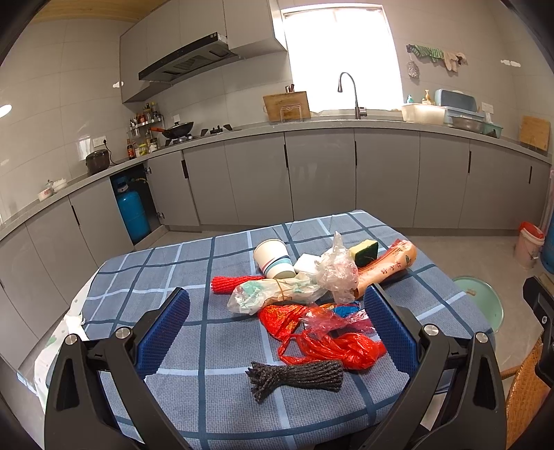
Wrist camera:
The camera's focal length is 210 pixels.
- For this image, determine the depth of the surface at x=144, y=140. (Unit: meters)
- 1.942 m
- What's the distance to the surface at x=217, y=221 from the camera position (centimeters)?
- 168.8 cm
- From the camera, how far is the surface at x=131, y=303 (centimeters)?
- 38.1 cm
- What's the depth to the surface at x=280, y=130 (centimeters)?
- 121.4 cm
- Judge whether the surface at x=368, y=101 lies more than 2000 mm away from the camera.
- No
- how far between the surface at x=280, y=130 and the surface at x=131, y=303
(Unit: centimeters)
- 118.6 cm
